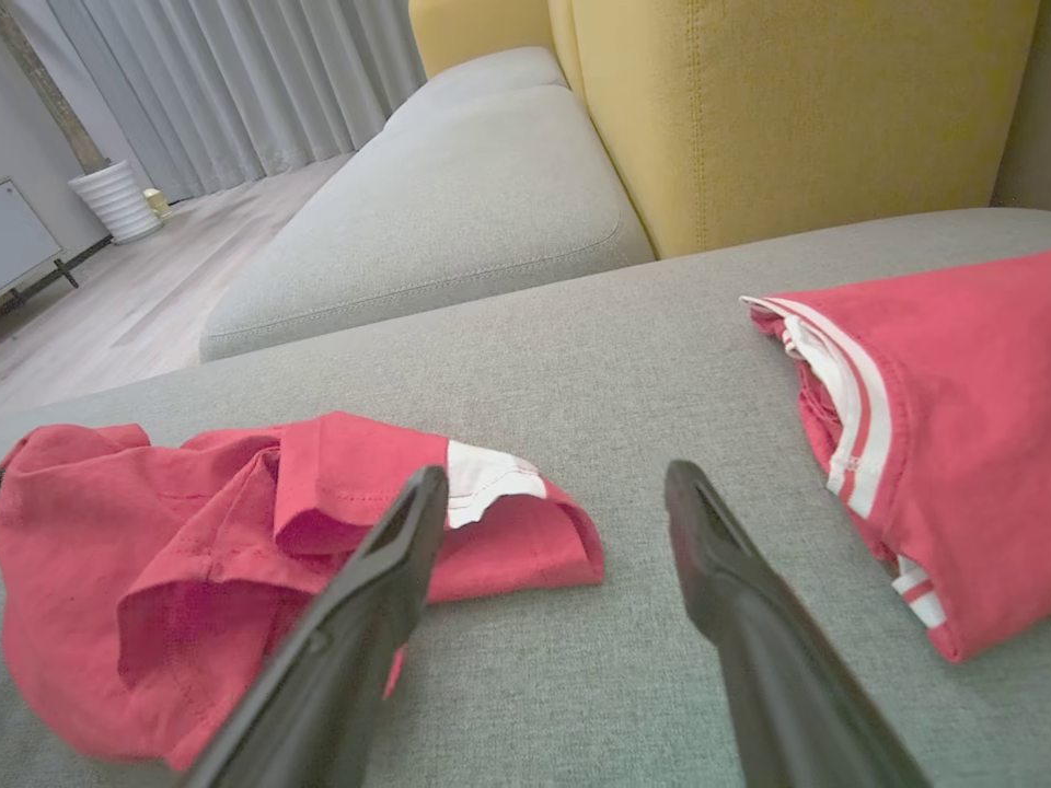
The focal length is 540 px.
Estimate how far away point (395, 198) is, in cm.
75.0
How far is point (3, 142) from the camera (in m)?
2.50
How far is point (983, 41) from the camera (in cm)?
41.4
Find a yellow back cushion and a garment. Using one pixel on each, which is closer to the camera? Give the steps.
Yellow back cushion: at (790, 100), depth ≈ 44.1 cm
Garment: at (208, 547), depth ≈ 18.1 cm
Compare the depths: 18.1 < 44.1
Closer: garment
